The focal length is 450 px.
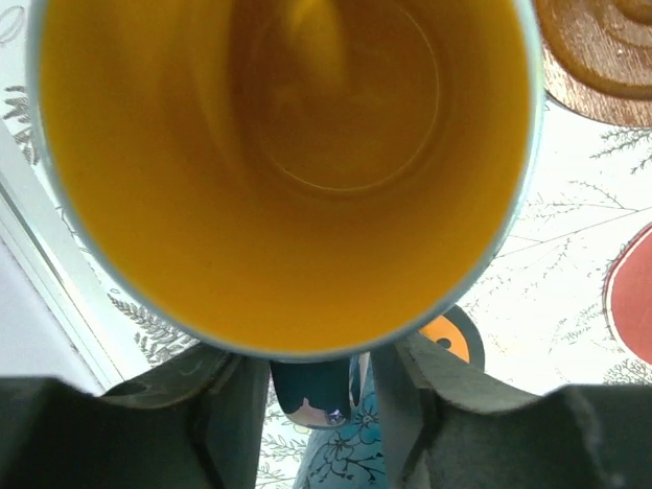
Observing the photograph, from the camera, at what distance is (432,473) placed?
0.072 metres

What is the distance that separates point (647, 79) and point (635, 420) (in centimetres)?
18.0

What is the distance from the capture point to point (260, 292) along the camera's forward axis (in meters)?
0.092

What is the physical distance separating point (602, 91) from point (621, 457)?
178 millimetres

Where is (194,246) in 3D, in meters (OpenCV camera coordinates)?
(-0.028, 0.000, 0.095)

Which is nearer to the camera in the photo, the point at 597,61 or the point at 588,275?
the point at 597,61

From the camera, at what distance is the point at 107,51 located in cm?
8.3

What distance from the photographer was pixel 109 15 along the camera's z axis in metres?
0.082

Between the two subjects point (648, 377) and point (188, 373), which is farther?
point (648, 377)

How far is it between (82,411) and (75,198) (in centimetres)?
4.4

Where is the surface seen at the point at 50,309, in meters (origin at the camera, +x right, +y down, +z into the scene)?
(-0.184, 0.044, 0.297)

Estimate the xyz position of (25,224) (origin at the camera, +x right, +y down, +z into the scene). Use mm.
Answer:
(-168, -11, 249)

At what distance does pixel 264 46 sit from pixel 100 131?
3.54 inches

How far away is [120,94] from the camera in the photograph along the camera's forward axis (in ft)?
0.290

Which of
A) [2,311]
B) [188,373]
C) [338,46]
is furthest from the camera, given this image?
[2,311]

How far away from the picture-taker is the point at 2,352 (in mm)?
275

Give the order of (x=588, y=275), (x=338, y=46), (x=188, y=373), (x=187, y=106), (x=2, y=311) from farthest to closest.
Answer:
(x=2, y=311), (x=588, y=275), (x=338, y=46), (x=187, y=106), (x=188, y=373)

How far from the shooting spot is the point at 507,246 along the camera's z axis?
0.206 m

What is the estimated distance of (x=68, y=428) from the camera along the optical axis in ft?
0.132

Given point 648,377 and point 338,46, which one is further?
point 648,377

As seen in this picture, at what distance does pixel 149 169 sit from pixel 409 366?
0.067 metres

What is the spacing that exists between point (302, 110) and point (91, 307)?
0.604ft

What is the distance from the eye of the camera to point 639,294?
0.207 meters
